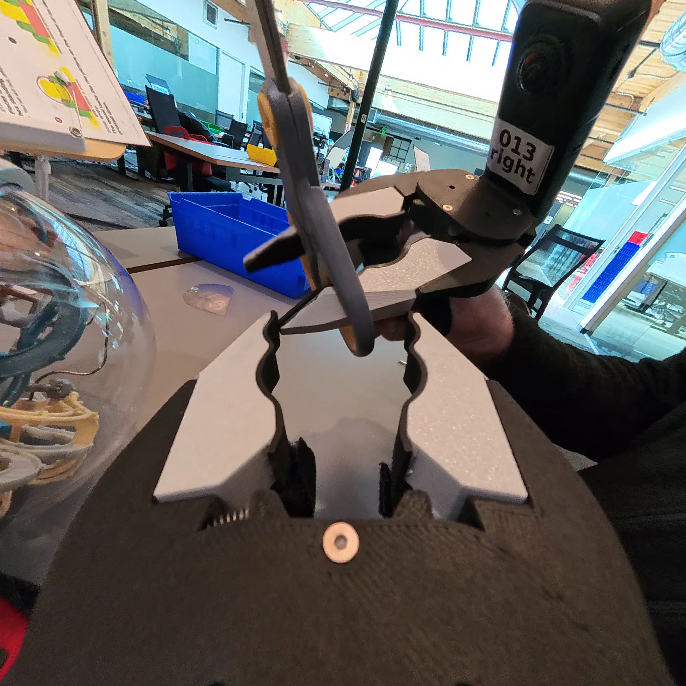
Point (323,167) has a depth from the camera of 118 in.
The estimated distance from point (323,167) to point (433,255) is 132 in.
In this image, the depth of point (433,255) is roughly 6 in.
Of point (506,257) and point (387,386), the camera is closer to point (506,257).
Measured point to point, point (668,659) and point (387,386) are 11 in apart.
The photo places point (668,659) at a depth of 5 in.
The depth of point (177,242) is 24 in.
